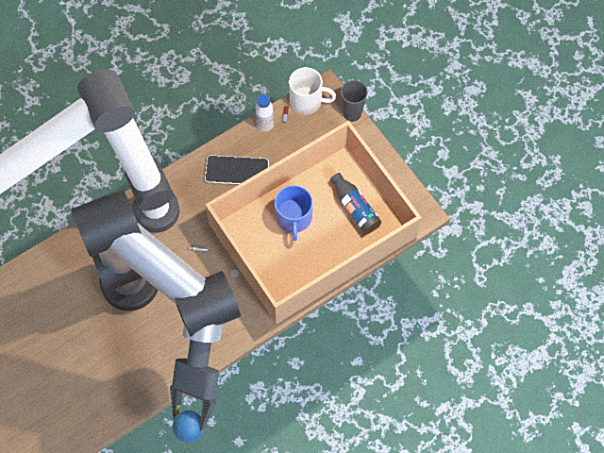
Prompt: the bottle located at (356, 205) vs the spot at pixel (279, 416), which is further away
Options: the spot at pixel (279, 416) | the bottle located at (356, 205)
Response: the spot at pixel (279, 416)

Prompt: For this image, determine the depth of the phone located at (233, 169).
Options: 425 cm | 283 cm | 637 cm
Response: 283 cm

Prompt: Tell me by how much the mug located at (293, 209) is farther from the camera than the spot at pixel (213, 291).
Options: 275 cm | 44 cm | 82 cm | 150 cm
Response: 44 cm

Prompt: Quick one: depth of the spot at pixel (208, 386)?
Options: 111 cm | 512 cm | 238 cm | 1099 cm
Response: 238 cm

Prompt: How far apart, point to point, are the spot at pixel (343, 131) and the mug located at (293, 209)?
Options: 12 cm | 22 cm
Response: 22 cm

